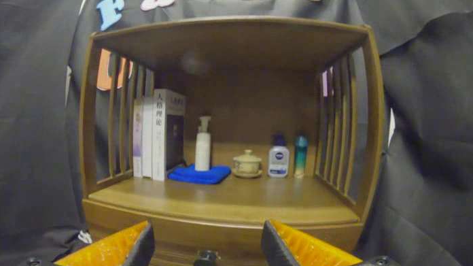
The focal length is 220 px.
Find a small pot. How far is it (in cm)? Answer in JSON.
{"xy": [246, 163], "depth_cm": 59.1}
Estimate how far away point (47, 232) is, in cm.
95.1
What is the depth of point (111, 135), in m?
0.481
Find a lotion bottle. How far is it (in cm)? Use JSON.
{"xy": [203, 137], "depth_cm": 64.0}
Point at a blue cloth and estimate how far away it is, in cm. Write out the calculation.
Position in the image: (209, 177)
Endpoints: (169, 173), (226, 175)
Span in the image = √((226 − 169)² + (175 − 173)²) = 57 px
Real span ≈ 15.5 cm
Depth = focal length × real span / span in the image = 220 × 15.5 / 57 = 59.8 cm
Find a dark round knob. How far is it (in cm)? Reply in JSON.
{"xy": [206, 262], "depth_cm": 31.1}
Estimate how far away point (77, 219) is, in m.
1.140
